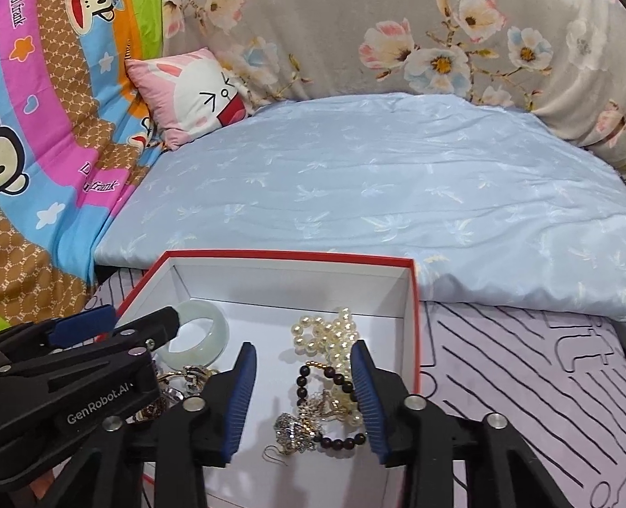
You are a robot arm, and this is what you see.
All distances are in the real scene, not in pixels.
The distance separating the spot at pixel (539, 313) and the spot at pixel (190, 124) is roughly 88.7 cm.
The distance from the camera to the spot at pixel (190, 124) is 71.7 cm.
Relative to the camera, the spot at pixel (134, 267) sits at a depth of 32.4 cm.
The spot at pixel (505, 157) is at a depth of 44.7 cm.
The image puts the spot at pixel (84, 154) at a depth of 43.6 cm.
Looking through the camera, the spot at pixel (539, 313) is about 20.5 cm away.
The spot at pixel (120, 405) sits 7.0 cm from the camera.
